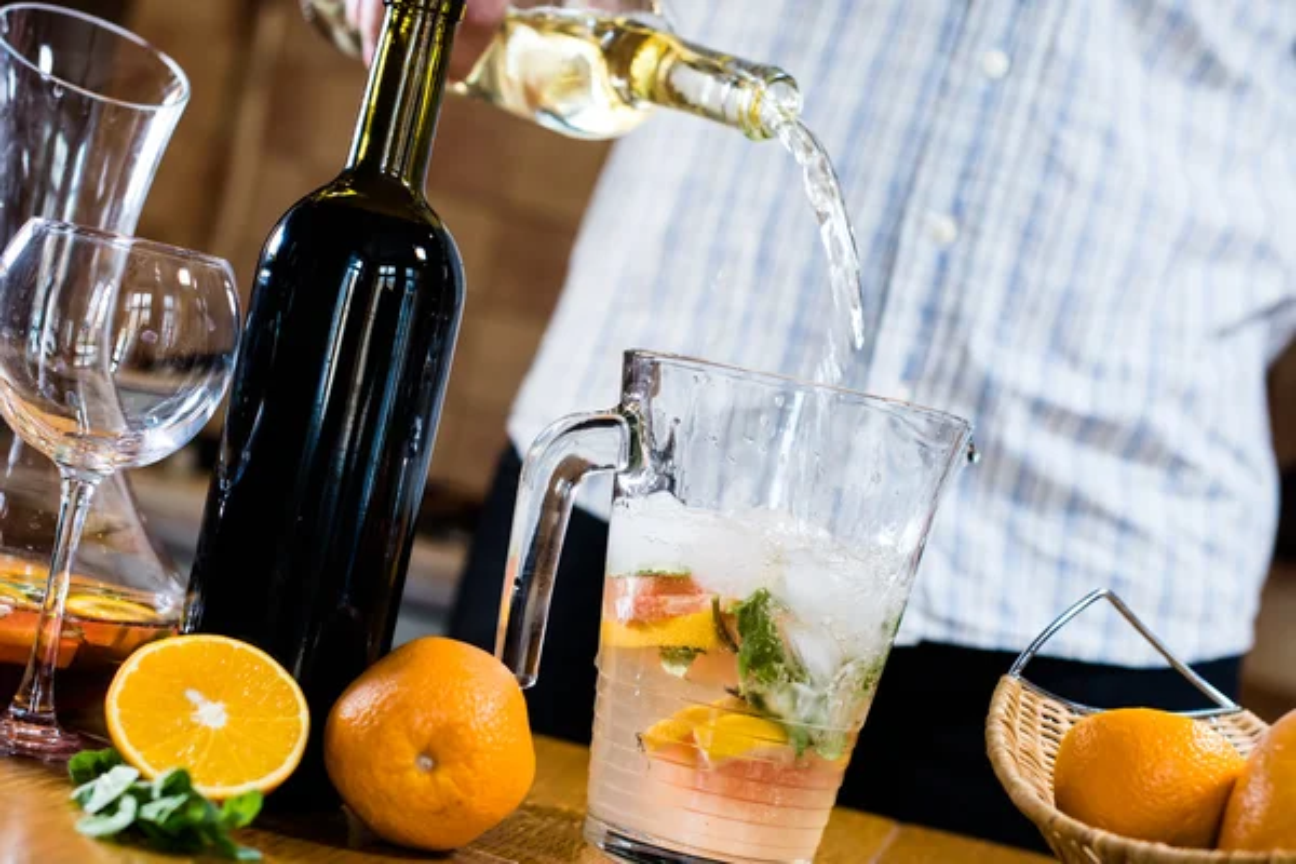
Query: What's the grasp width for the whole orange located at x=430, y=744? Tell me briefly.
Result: Probably around 7.9 cm.
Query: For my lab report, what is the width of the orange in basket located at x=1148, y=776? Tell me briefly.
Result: About 6.9 cm, judging by the image.
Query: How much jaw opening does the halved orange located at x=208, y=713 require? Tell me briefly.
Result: The halved orange located at x=208, y=713: about 7.5 cm.
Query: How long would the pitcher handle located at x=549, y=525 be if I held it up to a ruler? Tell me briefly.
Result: 10.8 cm or so.
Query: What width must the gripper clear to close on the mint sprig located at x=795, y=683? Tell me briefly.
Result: Around 5.0 cm across.
